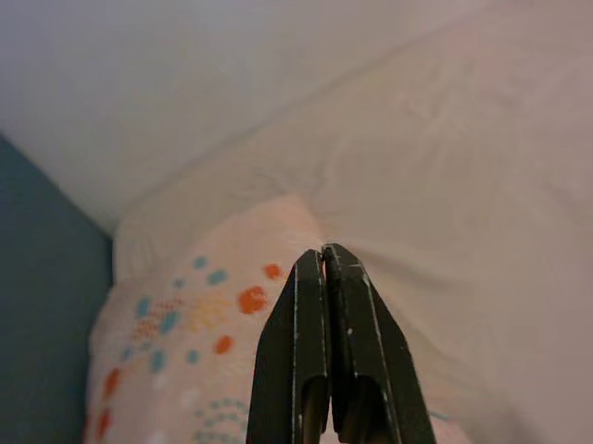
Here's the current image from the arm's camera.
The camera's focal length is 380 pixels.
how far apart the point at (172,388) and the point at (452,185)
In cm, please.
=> 46.3
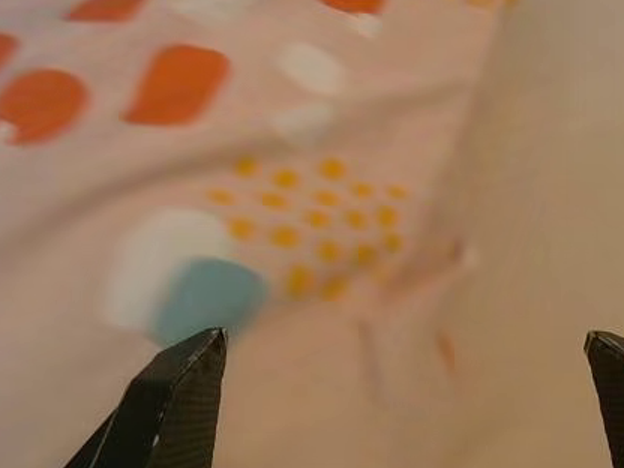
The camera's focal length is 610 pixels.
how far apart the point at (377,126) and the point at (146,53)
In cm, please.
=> 7.4
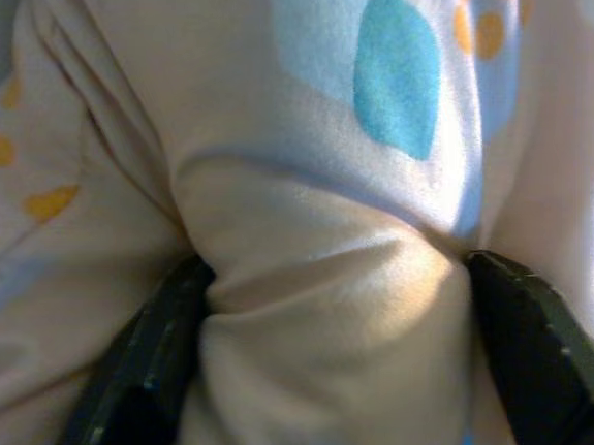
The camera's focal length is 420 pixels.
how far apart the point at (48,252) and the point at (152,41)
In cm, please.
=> 4.4
